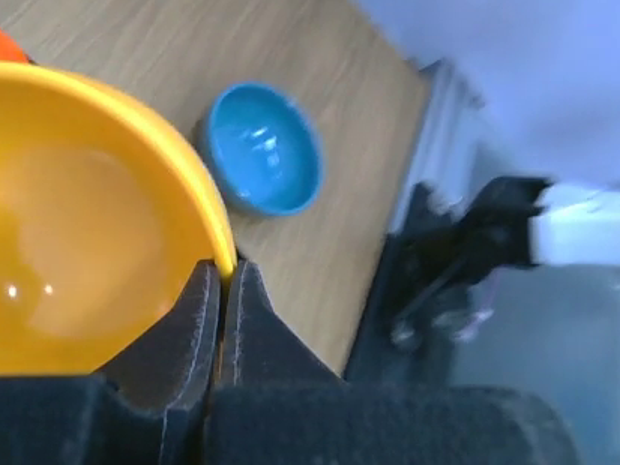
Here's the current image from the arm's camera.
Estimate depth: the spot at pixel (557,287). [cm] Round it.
85 centimeters
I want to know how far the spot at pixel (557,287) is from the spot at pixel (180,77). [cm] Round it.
61 centimeters
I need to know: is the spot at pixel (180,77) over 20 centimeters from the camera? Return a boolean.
True
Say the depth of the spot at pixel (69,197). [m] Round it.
0.17 meters
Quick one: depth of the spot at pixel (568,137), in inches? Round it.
33 inches
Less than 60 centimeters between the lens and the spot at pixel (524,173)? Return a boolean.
False
